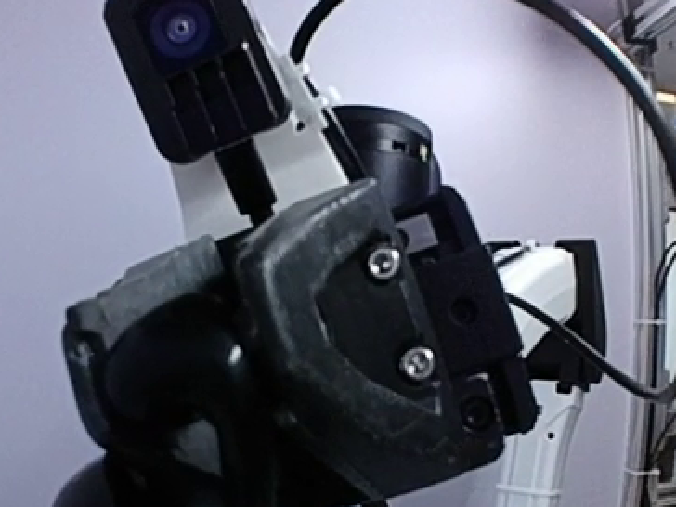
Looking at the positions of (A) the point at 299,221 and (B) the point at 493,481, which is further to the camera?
(B) the point at 493,481

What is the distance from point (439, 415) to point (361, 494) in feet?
0.089

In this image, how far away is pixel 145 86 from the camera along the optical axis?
0.149 m

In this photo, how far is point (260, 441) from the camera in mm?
68

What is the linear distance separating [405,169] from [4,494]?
0.639 m

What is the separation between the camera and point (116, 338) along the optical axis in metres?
0.067

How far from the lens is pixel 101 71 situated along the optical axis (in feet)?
2.195

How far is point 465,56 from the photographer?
2.335 ft

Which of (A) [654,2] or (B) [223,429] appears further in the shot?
(A) [654,2]

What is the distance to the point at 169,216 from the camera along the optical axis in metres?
0.664

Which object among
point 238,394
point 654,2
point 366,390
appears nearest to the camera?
point 238,394

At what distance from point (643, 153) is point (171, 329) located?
0.766 meters

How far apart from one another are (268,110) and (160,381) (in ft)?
0.328

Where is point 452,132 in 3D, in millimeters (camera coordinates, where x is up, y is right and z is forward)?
(137, 129, 702)

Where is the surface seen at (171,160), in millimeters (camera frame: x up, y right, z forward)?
(24, -41, 154)

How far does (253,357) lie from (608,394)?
0.735 m

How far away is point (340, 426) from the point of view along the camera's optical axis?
8.1 centimetres

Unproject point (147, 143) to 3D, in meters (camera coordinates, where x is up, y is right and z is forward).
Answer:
(0.123, -0.206, 0.668)

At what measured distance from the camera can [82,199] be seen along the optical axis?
0.656 meters

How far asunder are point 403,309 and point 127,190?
1.941 ft

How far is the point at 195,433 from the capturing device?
67 millimetres

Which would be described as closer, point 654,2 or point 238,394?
point 238,394

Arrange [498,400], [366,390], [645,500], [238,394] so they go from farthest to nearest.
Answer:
[645,500], [498,400], [366,390], [238,394]
